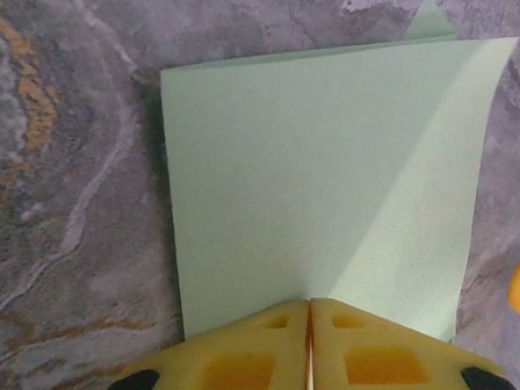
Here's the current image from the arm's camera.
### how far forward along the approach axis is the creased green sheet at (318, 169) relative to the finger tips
approximately 1.1 cm

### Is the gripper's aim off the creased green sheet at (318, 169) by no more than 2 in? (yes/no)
yes

